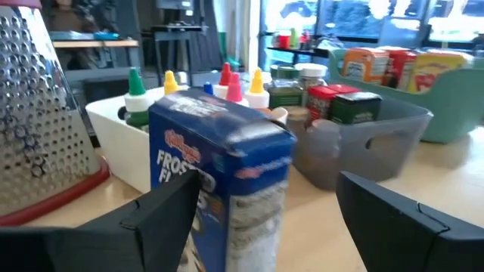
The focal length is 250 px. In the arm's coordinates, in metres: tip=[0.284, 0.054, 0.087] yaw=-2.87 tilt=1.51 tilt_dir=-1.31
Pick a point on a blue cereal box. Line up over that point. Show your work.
Blue cereal box: at (214, 137)
Where the gripper would land: (266, 181)
Error right in the picture: about -0.023 m
Error up in the picture: about -0.005 m, ignoring height (the point only appears above the landing spot because of the viewpoint)
Picture right, in the arm's axes = (cos(yaw), sin(yaw)) = (cos(-2.87), sin(-2.87)) = (-0.963, -0.268)
Picture up, in the arm's axes = (-sin(yaw), cos(yaw)) = (0.268, -0.963)
Move = error right * picture right + error up * picture up = -0.023 * (-0.963, -0.268) + (-0.005) * (0.268, -0.963) = (0.021, 0.011) m
New position = tip + move = (0.284, 0.054) + (0.021, 0.011) = (0.305, 0.065) m
Length of the move = sqrt(0.021^2 + 0.011^2) = 0.024 m
Already lined up (within 0.02 m)? 0.024 >= 0.02, so no
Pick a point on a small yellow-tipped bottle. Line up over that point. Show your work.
Small yellow-tipped bottle: at (170, 85)
Where the gripper would land: (266, 181)
Error right in the picture: about -0.078 m
Error up in the picture: about 0.130 m
Picture right, in the arm's axes = (cos(yaw), sin(yaw)) = (cos(-2.87), sin(-2.87)) = (-0.963, -0.268)
Picture up, in the arm's axes = (-sin(yaw), cos(yaw)) = (0.268, -0.963)
Move = error right * picture right + error up * picture up = -0.078 * (-0.963, -0.268) + 0.130 * (0.268, -0.963) = (0.110, -0.104) m
New position = tip + move = (0.284, 0.054) + (0.110, -0.104) = (0.394, -0.050) m
Length of the move = sqrt(0.110^2 + (-0.104)^2) = 0.151 m
Already lined up (within 0.02 m)? 0.151 >= 0.02, so no
